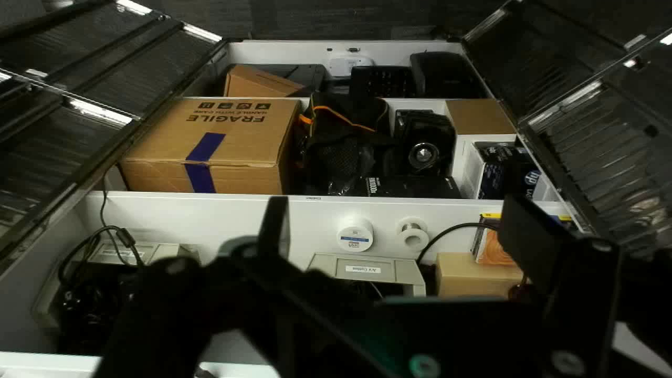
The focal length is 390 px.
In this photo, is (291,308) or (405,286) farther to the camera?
(405,286)

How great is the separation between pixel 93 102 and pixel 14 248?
386 mm

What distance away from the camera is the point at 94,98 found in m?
0.841

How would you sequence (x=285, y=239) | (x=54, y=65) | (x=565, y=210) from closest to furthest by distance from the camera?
1. (x=285, y=239)
2. (x=565, y=210)
3. (x=54, y=65)

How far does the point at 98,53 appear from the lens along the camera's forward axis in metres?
0.996

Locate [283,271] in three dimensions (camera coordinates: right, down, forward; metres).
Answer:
(-0.014, 0.021, 0.100)

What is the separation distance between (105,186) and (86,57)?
419mm

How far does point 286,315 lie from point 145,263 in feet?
2.256

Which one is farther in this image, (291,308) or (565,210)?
(565,210)

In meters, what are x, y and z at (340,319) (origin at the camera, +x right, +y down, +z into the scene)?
(0.001, 0.027, 0.080)

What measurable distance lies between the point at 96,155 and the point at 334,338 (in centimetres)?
79.7

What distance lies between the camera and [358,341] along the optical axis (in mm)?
73

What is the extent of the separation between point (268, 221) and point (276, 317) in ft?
0.145

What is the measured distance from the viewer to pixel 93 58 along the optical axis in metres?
0.970

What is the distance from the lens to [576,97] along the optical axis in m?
0.658

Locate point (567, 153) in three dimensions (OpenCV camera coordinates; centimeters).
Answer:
(36.6, -5.7, 61.1)

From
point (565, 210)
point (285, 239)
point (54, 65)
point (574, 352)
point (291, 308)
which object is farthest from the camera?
point (54, 65)

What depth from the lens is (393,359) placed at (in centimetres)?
6.8

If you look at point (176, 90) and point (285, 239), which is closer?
point (285, 239)

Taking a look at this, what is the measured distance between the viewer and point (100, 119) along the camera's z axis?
0.821m

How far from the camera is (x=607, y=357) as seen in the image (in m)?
0.074

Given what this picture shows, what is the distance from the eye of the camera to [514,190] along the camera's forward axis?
66.6 centimetres

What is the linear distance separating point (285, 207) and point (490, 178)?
58.9 centimetres
